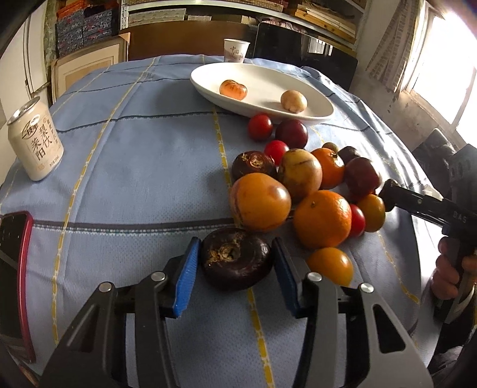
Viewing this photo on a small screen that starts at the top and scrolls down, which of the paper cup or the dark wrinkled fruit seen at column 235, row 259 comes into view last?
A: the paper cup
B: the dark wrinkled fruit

B

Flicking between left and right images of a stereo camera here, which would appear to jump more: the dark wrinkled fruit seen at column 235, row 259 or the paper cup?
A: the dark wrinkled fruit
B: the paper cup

A

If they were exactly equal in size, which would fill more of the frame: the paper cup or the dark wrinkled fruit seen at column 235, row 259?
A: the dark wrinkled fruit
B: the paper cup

A

